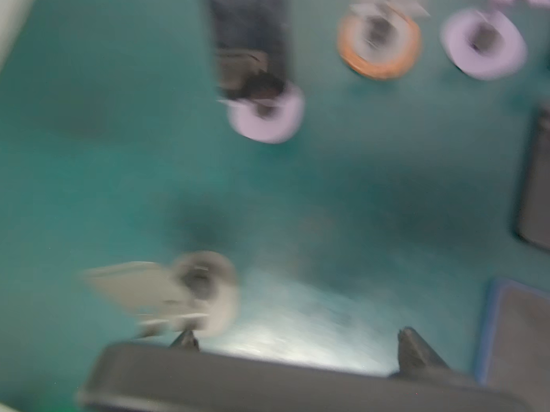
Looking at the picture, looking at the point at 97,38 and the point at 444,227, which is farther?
the point at 97,38

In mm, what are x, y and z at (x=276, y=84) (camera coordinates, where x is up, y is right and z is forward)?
(108, 2, 250)

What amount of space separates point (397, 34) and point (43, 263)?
49.9 cm

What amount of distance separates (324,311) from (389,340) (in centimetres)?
6.7

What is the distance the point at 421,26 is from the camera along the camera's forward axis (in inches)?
12.38

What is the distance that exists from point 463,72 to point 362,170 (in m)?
0.161

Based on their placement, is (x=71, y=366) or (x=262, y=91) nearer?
(x=262, y=91)

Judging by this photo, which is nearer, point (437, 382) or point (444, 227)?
point (437, 382)

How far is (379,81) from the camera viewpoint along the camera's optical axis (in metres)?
0.310

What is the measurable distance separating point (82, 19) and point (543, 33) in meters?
0.615

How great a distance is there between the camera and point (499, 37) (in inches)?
11.64

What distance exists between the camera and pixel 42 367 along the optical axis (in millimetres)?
309

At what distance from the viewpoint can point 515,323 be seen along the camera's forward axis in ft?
0.795

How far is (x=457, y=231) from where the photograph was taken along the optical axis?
265mm

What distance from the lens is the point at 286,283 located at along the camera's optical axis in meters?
0.283

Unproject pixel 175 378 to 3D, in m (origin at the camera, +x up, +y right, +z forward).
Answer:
(-0.034, -0.021, 0.058)

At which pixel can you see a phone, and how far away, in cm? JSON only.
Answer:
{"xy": [530, 345], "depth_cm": 23.7}

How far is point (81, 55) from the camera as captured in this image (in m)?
0.390
